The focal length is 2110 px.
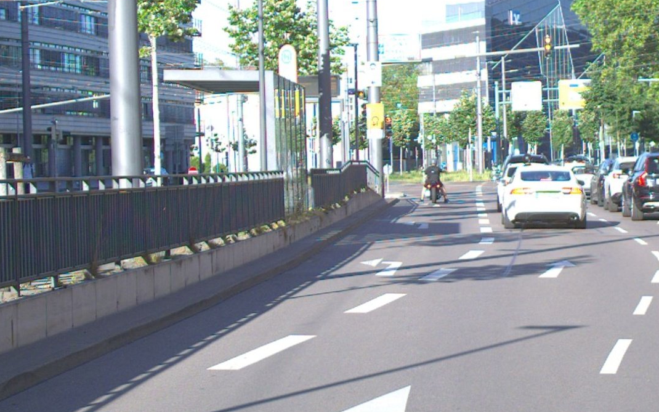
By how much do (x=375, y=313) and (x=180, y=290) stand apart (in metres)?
2.16

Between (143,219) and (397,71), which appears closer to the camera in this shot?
(143,219)

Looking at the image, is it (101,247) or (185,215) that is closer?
(101,247)

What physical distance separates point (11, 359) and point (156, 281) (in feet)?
18.8

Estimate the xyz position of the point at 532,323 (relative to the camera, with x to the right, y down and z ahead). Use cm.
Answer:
(207, 118, 2147)

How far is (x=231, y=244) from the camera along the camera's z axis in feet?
90.1

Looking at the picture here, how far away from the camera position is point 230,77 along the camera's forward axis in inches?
1468

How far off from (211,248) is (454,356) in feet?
27.6

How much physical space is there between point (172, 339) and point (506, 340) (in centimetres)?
313

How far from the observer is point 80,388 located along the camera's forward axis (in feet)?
51.1

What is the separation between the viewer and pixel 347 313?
23071 millimetres

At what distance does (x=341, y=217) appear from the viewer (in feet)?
145

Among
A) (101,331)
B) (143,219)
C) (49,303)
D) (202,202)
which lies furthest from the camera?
(202,202)

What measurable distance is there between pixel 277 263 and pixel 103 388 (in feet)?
50.1

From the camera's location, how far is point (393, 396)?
1510cm

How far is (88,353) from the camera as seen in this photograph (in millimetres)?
17110

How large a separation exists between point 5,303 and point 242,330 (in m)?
3.82

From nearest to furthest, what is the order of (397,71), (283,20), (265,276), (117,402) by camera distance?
(117,402) < (265,276) < (283,20) < (397,71)

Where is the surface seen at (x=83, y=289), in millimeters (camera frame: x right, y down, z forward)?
(-2237, 754, 19282)

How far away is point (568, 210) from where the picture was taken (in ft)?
155

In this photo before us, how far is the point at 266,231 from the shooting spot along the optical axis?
103ft

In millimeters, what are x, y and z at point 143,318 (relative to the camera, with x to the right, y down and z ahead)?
(-1831, 1093, 20797)

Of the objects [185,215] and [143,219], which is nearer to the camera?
[143,219]
